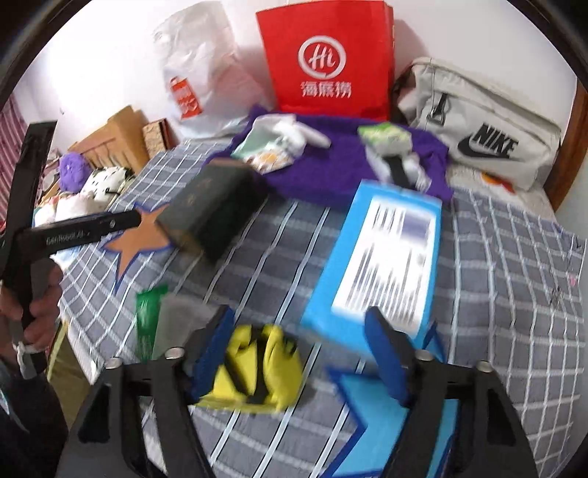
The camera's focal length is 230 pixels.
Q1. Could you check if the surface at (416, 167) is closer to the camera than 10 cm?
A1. No

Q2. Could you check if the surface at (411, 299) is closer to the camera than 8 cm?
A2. No

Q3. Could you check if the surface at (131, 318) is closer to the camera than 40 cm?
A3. Yes

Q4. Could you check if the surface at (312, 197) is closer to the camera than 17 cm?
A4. No

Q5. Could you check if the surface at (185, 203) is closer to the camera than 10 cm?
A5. No

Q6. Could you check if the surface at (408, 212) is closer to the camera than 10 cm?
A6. No

